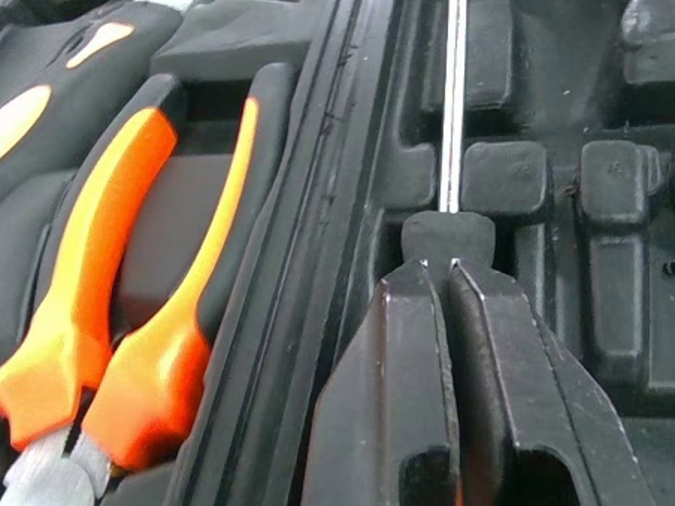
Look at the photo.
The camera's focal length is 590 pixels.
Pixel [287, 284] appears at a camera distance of 114 mm.
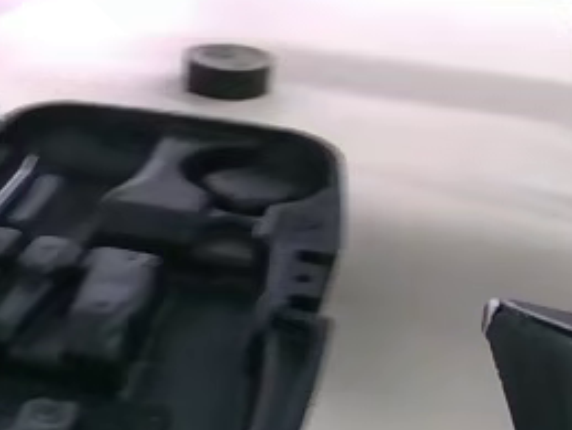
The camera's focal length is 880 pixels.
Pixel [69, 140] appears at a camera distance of 362 mm.
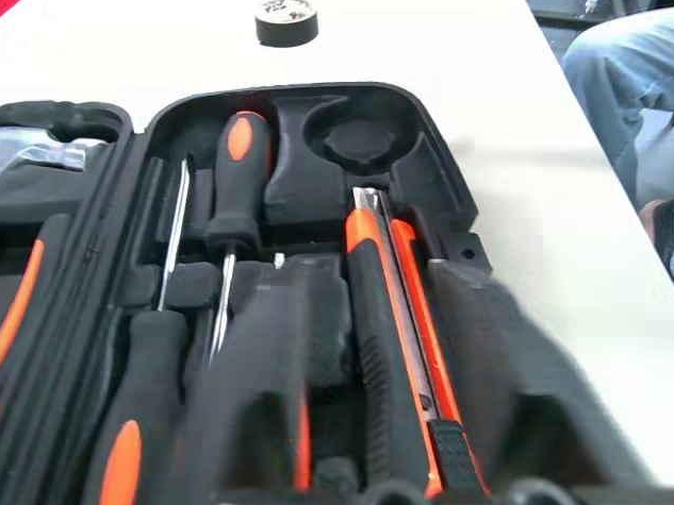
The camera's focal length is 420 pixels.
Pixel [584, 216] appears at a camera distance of 199 mm.
